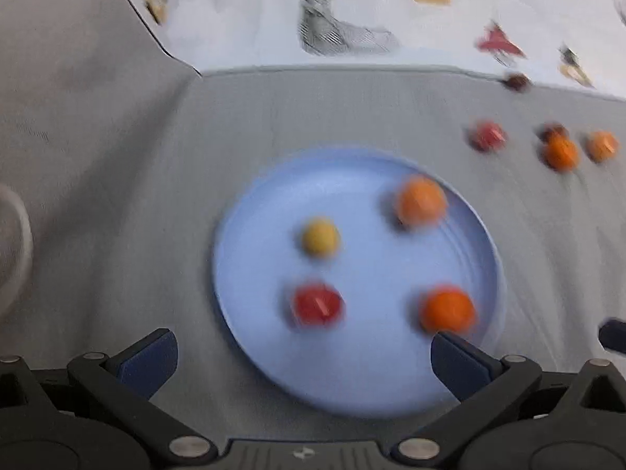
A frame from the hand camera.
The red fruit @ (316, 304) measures 0.032 metres across.
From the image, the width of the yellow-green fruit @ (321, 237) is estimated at 0.027 metres.
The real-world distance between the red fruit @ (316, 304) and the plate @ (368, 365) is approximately 0.053 metres.
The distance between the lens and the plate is 0.236 metres.
